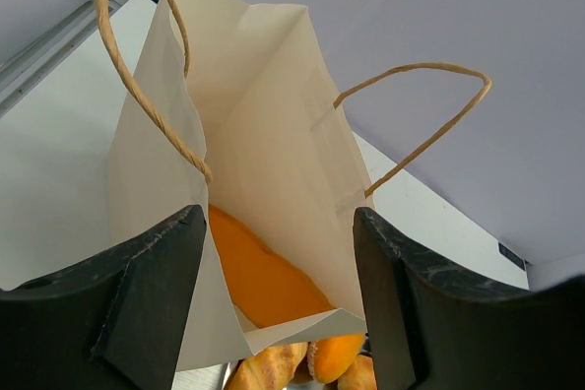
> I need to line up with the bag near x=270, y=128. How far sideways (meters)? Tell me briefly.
0.016 metres to the left, more or less.
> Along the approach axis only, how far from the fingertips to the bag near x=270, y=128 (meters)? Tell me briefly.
Approx. 0.188 metres.
